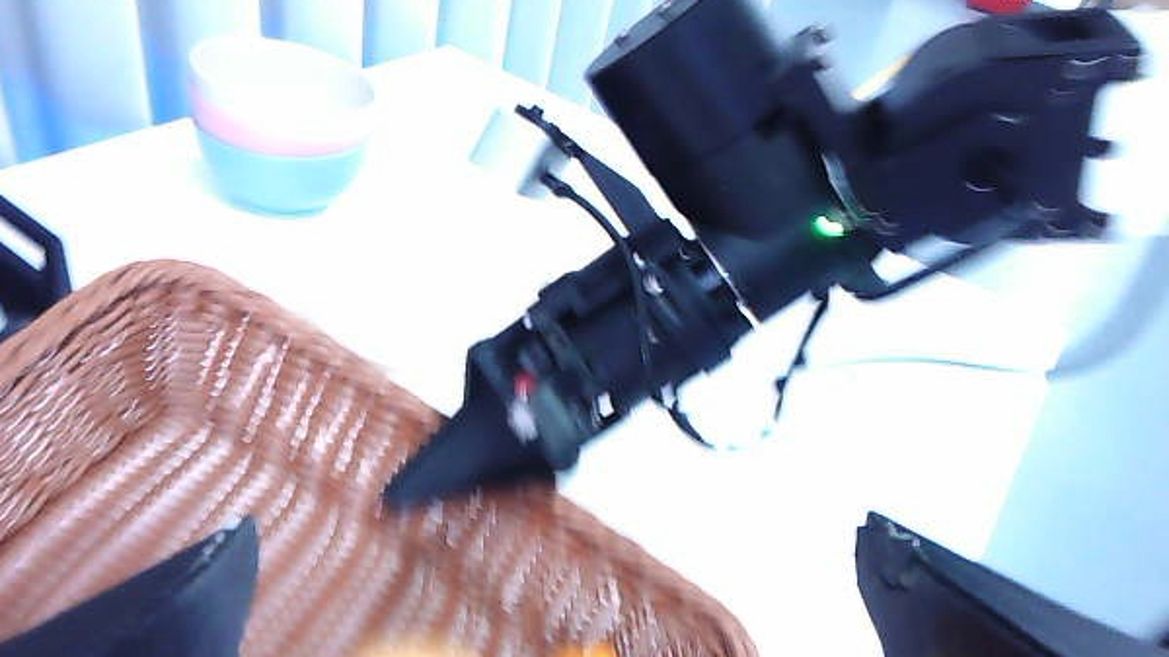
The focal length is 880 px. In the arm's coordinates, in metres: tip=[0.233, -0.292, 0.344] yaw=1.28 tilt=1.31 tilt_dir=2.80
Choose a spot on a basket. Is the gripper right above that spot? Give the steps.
Basket: at (215, 463)
Where the gripper would land: below the picture
Gap right in the picture ≈ -0.132 m
Gap up in the picture ≈ 0.235 m
Picture right, in the arm's axes = (cos(yaw), sin(yaw)) = (cos(1.28), sin(1.28)) = (0.287, 0.958)
Picture up, in the arm's axes = (-sin(yaw), cos(yaw)) = (-0.958, 0.287)
Move = gap right × picture right + gap up × picture up = -0.132 × (0.287, 0.958) + 0.235 × (-0.958, 0.287) = (-0.263, -0.059) m
New position = tip + move = (0.233, -0.292) + (-0.263, -0.059) = (-0.030, -0.351) m
Distance to move = √((-0.263)² + (-0.059)²) = 0.270 m
Lined up (within 0.02 m)? 0.270 ≥ 0.02, so no
